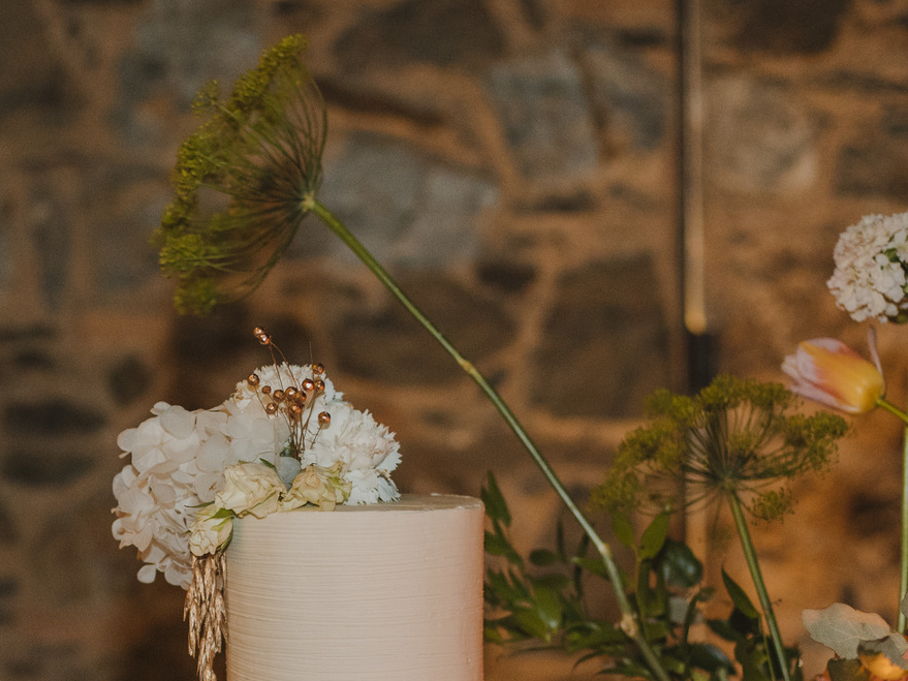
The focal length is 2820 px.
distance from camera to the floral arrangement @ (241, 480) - 1.597 m
